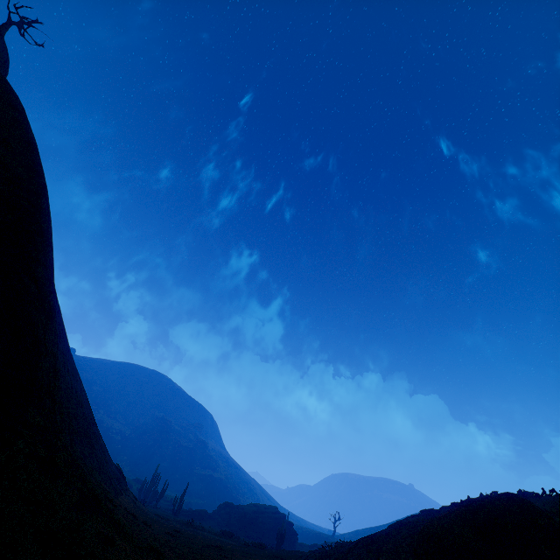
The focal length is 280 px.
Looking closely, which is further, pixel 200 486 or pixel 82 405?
pixel 200 486

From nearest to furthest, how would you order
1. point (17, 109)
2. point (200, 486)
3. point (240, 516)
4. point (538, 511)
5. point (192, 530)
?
point (538, 511), point (17, 109), point (192, 530), point (240, 516), point (200, 486)

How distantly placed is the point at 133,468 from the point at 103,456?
70400 millimetres

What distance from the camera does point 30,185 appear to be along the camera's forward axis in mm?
9750

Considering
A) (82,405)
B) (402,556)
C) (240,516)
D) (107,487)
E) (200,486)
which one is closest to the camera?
(402,556)

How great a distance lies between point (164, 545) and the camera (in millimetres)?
9914

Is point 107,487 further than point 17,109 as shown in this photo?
Yes

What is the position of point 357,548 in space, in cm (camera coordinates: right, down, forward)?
(348, 1205, 1259)

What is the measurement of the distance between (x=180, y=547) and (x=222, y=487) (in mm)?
85015

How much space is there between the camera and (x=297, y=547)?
50625 mm

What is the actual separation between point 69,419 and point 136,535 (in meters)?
8.64

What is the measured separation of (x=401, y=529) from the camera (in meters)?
12.6

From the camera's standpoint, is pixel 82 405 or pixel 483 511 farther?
pixel 82 405

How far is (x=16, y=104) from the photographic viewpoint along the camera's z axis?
10766 millimetres

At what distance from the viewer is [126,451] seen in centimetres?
7869

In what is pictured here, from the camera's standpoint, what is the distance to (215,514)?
1919 inches

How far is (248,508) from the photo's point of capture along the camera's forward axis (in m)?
46.9

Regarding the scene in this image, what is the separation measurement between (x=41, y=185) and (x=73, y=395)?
1164 cm

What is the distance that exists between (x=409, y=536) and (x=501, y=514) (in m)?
6.70

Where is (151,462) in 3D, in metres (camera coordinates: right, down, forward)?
(-35.45, 50.46, 77.44)

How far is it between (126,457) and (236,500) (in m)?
32.6

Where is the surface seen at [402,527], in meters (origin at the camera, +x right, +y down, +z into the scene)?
(5.67, 11.41, 12.92)

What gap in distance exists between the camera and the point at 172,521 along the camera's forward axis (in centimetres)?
2619
